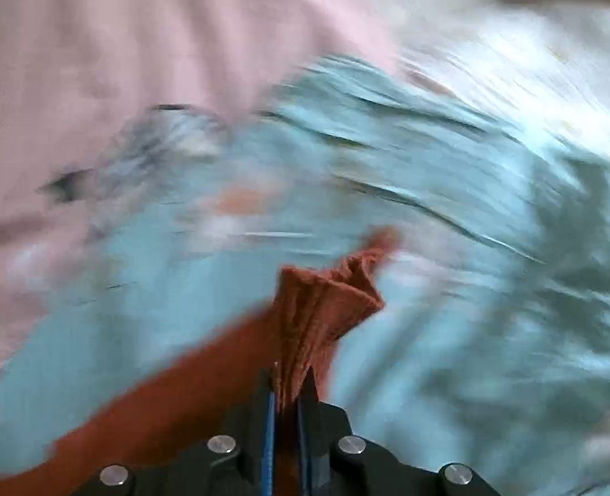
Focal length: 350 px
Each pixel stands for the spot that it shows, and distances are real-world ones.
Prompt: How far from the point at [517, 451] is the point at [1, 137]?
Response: 18.6 in

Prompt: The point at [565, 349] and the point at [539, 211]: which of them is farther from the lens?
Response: the point at [539, 211]

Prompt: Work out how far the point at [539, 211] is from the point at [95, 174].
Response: 15.1 in

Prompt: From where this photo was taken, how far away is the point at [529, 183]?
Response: 7.8 in

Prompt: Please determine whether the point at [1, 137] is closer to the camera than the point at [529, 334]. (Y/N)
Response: N

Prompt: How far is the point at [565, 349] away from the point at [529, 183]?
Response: 4.8 in

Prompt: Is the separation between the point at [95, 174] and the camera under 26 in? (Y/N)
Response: Y

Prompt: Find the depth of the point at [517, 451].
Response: 4.2 in

